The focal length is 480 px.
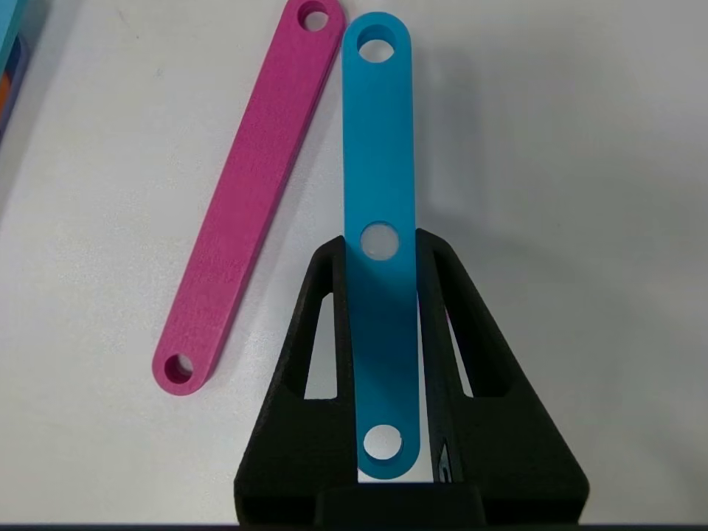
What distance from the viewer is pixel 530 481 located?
7.1cm

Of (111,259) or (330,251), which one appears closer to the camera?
(330,251)

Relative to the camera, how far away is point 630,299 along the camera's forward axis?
0.470ft

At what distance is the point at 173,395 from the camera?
15.2 centimetres

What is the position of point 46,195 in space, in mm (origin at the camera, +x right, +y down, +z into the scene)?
(-99, -23, 152)

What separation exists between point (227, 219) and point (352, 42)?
0.061 m

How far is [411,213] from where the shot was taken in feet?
0.410

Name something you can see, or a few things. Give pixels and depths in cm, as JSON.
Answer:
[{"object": "pink bar", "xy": [251, 199], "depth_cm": 14.3}, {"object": "sky-blue bar", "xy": [378, 133], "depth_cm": 12.6}]

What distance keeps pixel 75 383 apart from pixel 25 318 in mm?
27

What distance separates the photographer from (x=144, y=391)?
0.152 meters

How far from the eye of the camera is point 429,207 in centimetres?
14.6

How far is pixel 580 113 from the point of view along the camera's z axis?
14.3 centimetres

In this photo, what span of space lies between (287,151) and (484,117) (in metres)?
0.059

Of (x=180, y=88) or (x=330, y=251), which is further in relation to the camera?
(x=180, y=88)

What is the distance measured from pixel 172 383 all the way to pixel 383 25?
119mm

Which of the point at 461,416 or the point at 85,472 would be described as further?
the point at 85,472

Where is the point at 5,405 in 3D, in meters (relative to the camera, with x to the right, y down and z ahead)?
(-0.116, 0.046, 0.155)

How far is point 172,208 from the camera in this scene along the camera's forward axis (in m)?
0.150
